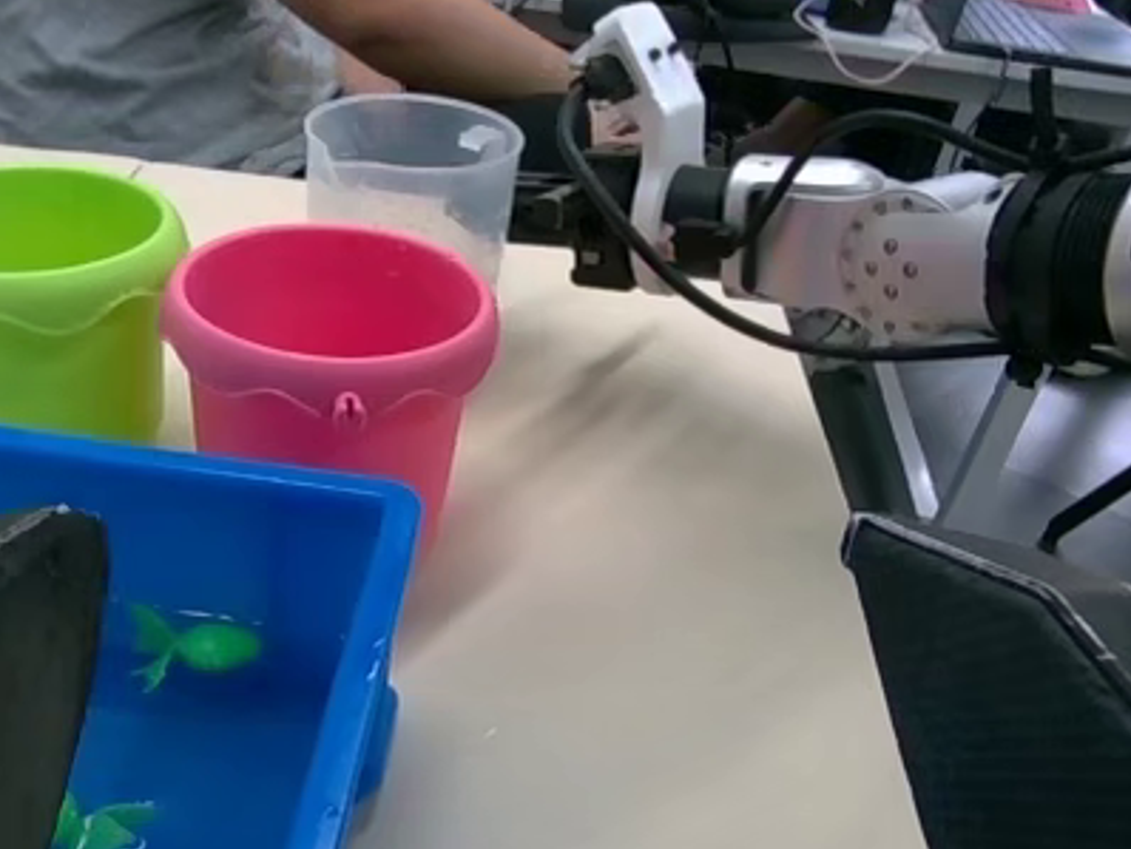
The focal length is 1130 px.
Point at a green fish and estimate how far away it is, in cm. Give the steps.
Pixel: (211, 648)
Endpoints: (138, 648), (257, 639)
Apparent size = sqrt((257 - 138)^2 + (648 - 639)^2) = 119 px
Actual size ≈ 3.7 cm
Depth = focal length * actual size / apparent size = 1130 * 3.7 / 119 = 35.1 cm
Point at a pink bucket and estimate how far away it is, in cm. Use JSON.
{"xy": [319, 308], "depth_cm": 44.1}
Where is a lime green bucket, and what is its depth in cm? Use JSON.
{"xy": [15, 279], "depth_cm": 36.3}
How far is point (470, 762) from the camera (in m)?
0.33
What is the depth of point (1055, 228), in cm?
37.9
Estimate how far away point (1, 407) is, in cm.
39.0
